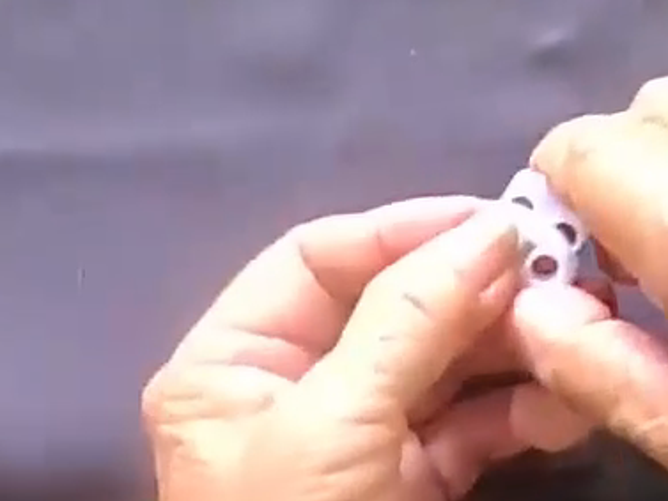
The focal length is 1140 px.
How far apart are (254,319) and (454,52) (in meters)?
0.08

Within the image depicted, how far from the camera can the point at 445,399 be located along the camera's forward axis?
0.26 metres

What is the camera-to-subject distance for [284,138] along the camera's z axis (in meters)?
0.27

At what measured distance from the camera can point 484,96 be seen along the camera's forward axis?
0.868 ft

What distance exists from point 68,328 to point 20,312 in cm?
1.2

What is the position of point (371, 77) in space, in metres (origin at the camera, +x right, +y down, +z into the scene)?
(0.009, -0.041, 0.265)

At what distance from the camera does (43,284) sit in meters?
0.27

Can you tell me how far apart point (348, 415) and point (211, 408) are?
0.04 m

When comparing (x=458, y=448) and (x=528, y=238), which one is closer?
(x=528, y=238)

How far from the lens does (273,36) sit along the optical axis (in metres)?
0.27

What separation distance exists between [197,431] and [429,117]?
0.298 feet

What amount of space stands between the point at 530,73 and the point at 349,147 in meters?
0.05

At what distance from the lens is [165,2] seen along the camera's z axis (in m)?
0.27

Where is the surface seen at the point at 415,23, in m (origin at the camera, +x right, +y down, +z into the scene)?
(0.019, -0.053, 0.266)

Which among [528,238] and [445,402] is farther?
[445,402]

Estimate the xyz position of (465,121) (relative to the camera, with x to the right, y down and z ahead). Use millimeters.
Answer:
(31, -30, 265)

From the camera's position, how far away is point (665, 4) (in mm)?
261

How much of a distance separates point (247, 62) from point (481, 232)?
3.09 inches

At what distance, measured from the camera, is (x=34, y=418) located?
0.27 m

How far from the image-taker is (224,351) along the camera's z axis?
0.24 m

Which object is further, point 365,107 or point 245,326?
point 365,107
